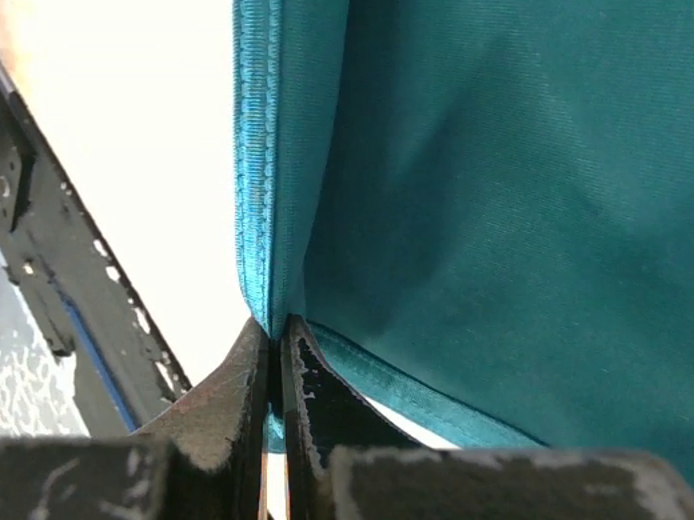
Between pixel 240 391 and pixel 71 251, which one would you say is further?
pixel 71 251

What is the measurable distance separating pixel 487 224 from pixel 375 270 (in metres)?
0.038

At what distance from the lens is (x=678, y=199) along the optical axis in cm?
11.8

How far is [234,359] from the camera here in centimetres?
10.9

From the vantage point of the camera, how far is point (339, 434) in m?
0.077

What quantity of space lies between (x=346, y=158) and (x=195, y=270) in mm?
102

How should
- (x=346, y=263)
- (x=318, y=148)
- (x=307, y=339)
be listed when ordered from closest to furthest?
(x=307, y=339), (x=318, y=148), (x=346, y=263)

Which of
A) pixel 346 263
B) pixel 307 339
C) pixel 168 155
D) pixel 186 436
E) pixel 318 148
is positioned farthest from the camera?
pixel 168 155

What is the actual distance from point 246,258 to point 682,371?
96 mm

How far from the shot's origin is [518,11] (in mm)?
128

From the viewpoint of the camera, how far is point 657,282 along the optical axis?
12.4 cm

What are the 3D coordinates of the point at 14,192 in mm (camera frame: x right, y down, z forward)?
(-206, -41, 336)

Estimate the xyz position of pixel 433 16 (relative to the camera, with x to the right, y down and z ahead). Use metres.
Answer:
(0.021, -0.059, 0.141)

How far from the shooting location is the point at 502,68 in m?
0.134

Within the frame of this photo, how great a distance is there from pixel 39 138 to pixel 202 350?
176 millimetres

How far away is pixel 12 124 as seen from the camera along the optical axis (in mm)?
330

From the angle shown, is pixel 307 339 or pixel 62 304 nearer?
pixel 307 339

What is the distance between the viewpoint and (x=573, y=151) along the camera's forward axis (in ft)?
0.422

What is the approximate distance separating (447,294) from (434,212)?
0.022 meters

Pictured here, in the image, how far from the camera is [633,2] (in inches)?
4.51

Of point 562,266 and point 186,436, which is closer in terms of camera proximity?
point 186,436

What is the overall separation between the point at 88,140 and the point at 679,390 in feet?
0.872

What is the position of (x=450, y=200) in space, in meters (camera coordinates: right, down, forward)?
(0.026, -0.015, 0.151)
